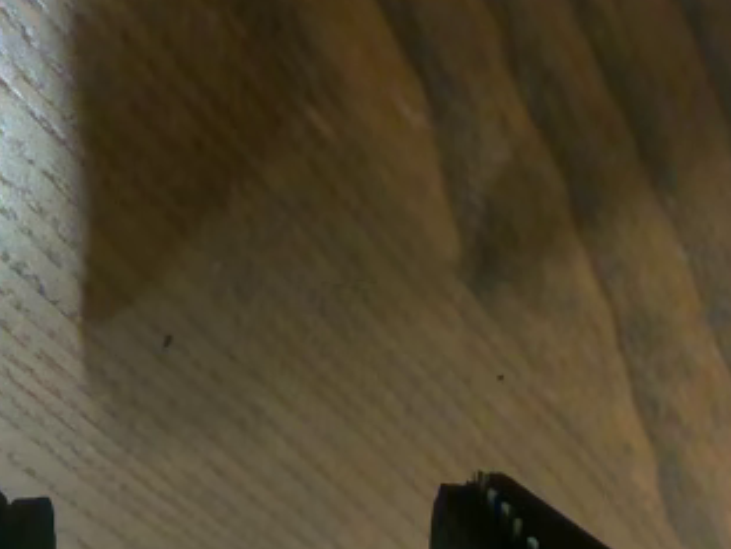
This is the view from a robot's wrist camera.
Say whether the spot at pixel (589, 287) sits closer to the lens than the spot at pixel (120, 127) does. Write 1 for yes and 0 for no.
0

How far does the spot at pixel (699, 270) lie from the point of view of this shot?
136 mm.

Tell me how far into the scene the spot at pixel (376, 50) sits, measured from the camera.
104 mm.

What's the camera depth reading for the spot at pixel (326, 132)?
107 mm.

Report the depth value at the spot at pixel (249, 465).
130 mm.

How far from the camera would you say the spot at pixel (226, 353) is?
119 mm.

